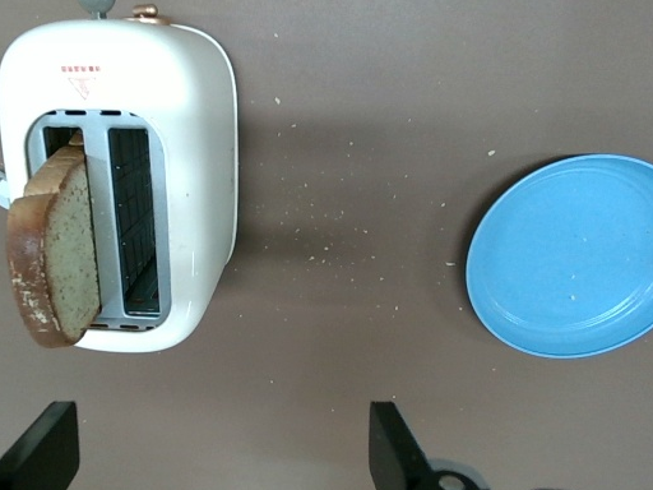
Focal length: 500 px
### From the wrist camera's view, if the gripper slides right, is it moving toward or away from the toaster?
away from

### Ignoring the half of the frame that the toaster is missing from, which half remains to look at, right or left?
left

